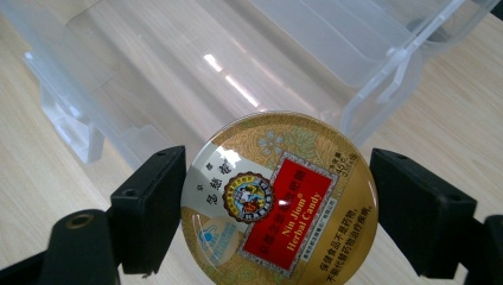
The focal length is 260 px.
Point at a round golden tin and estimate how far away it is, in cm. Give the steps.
Location: (280, 194)
Edges: (182, 198), (376, 198)
Size in pixels = 376 - 182 = 194 px
Physical size ~ 5.8 cm
Distance = focal length * physical size / size in pixels = 260 * 5.8 / 194 = 7.8 cm
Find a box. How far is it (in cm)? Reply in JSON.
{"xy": [154, 68], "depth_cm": 27.9}
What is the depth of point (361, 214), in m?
0.075
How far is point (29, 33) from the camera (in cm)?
17.7
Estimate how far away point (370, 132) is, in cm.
15.7
